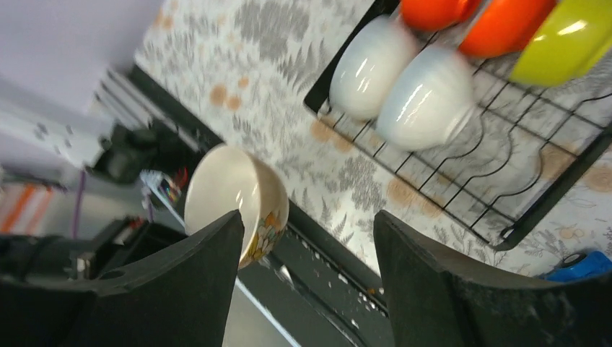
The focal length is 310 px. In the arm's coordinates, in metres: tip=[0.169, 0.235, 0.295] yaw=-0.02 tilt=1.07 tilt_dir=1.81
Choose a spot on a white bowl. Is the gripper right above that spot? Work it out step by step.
White bowl: at (381, 50)
Going straight down, the gripper lands at: (404, 217)
Offset right in the image ≈ 0.005 m, after correcting for the viewing angle (in raw pixels, the point is left of the landing spot)
Offset up in the image ≈ 0.165 m
Image right, in the arm's axes = (cos(yaw), sin(yaw)) = (cos(-0.02), sin(-0.02)) = (1.000, -0.020)
Image up, in the arm's axes = (-sin(yaw), cos(yaw)) = (0.020, 1.000)
Move = offset right × image right + offset up × image up = 0.005 × (1.000, -0.020) + 0.165 × (0.020, 1.000) = (0.008, 0.165) m
Target = tip + move = (0.169, 0.235) + (0.008, 0.165) = (0.177, 0.400) m
Distance to move = √(0.008² + 0.165²) = 0.165 m
Lined up (within 0.02 m)? 0.165 ≥ 0.02, so no
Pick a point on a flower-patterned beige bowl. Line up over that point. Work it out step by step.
Flower-patterned beige bowl: at (234, 183)
Going straight down, the gripper lands at: (404, 217)
Offset right in the image ≈ -0.140 m
Offset up in the image ≈ 0.034 m
Image right, in the arm's axes = (cos(yaw), sin(yaw)) = (cos(-0.02), sin(-0.02)) = (1.000, -0.020)
Image up, in the arm's axes = (-sin(yaw), cos(yaw)) = (0.020, 1.000)
Move = offset right × image right + offset up × image up = -0.140 × (1.000, -0.020) + 0.034 × (0.020, 1.000) = (-0.139, 0.037) m
Target = tip + move = (0.169, 0.235) + (-0.139, 0.037) = (0.030, 0.272) m
Distance to move = √((-0.139)² + 0.037²) = 0.144 m
Lined up before the move (within 0.02 m)? 0.144 ≥ 0.02, so no
